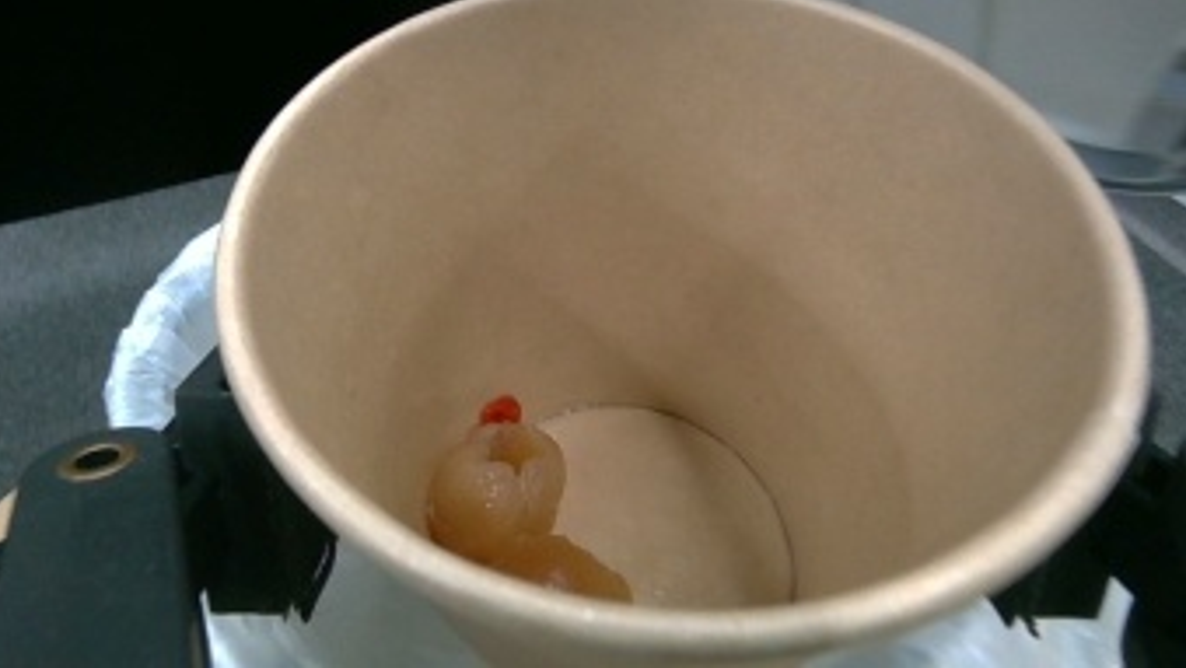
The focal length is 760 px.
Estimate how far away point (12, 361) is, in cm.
134.9
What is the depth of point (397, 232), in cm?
10.5
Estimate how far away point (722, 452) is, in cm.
16.7
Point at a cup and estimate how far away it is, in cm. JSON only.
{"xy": [655, 204], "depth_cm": 13.9}
